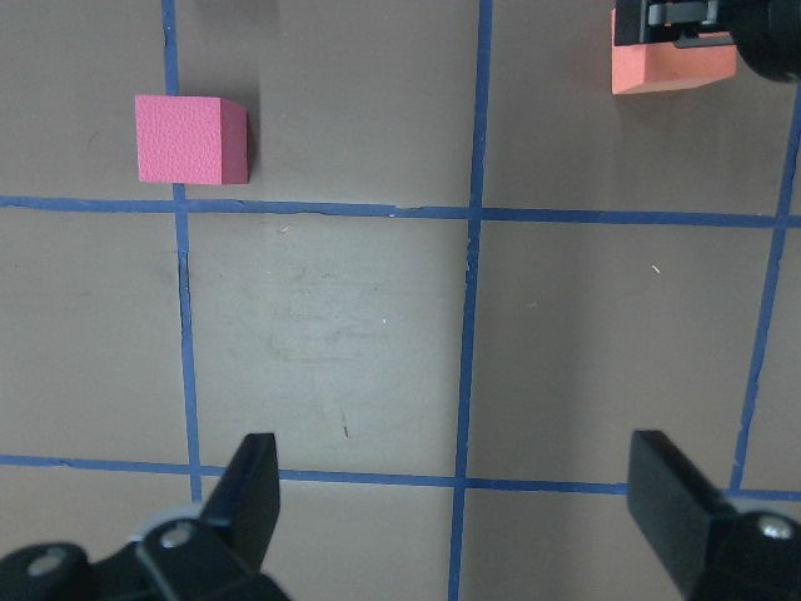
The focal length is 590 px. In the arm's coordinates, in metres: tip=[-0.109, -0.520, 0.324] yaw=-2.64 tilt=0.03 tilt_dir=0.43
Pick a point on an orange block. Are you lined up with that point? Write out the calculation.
Orange block: pixel (643, 68)
Spot straight below the gripper: (444, 265)
Error right in the picture ≈ 0.132 m
Error up in the picture ≈ 0.139 m
Picture right, in the arm's axes = (cos(yaw), sin(yaw)) = (cos(-2.64), sin(-2.64)) = (-0.877, -0.481)
Picture up, in the arm's axes = (-sin(yaw), cos(yaw)) = (0.481, -0.877)
Move = error right × picture right + error up × picture up = 0.132 × (-0.877, -0.481) + 0.139 × (0.481, -0.877) = (-0.049, -0.185) m
Goal = tip + move = (-0.109, -0.520) + (-0.049, -0.185) = (-0.158, -0.705) m
Distance to move = √((-0.049)² + (-0.185)²) = 0.191 m
Lined up (within 0.02 m)? 0.191 ≥ 0.02, so no
